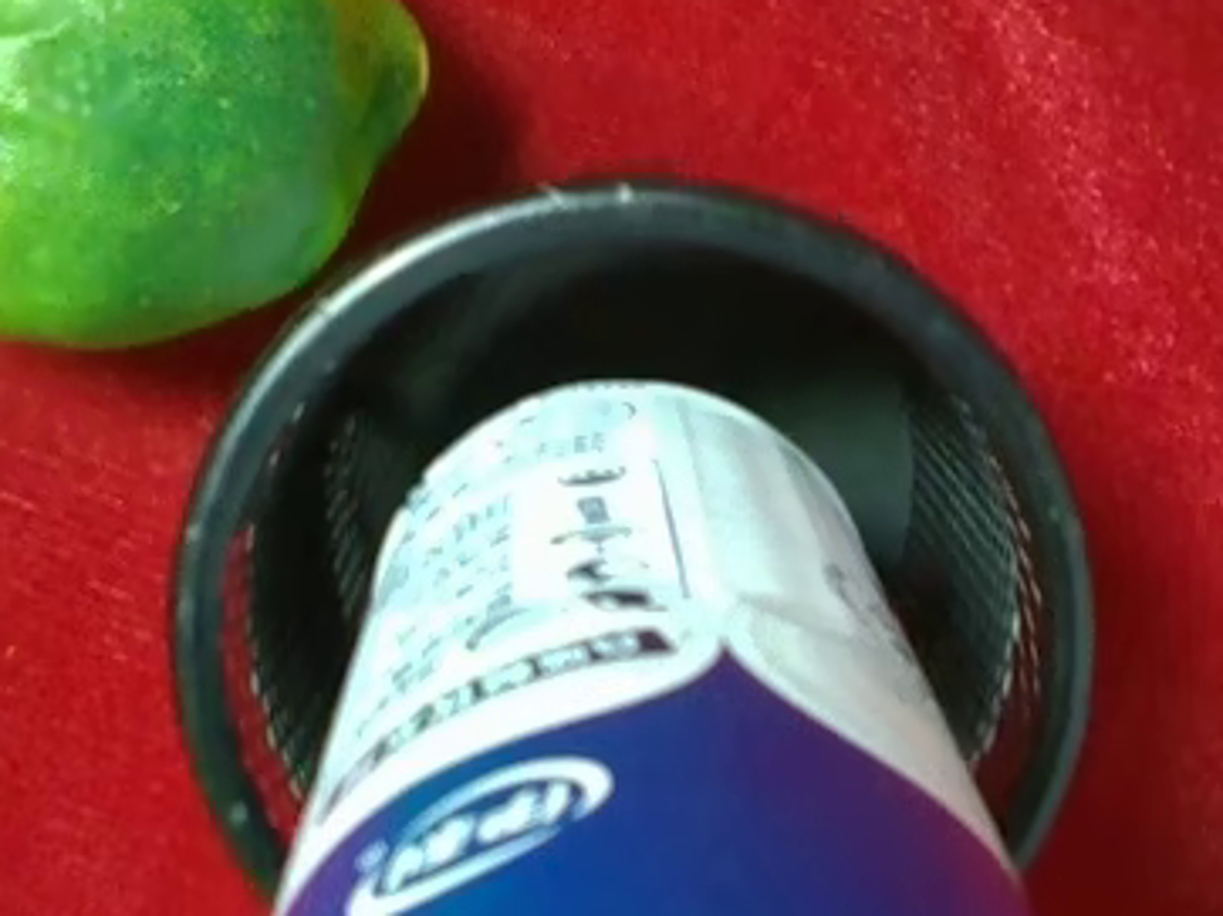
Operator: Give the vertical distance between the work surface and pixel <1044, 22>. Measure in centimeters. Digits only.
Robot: 0.0
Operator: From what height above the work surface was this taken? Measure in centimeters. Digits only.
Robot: 28.9
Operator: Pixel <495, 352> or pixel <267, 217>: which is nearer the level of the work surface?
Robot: pixel <495, 352>
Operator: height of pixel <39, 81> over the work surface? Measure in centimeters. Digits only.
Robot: 6.1
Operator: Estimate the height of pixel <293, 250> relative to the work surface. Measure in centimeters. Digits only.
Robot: 4.2
